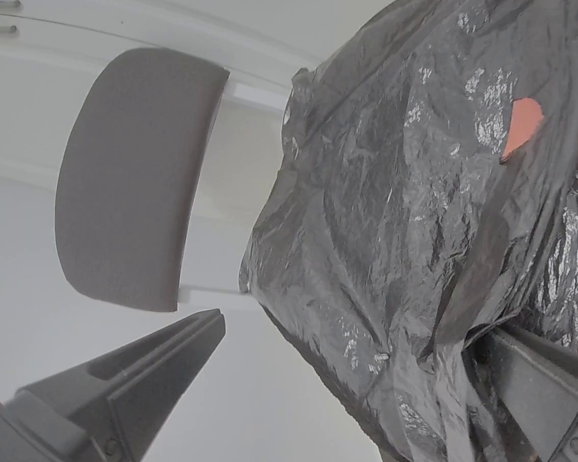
measured depth of point 187,201 (mm) ... 374
depth at point 255,95 (mm) ... 399
point 337,36 range from camera (mm) ... 372
3D dist point 120,147 to point 337,36 (mm) ... 388
measured depth of point 274,29 (mm) ... 356
point 322,4 depth value (mm) ... 325
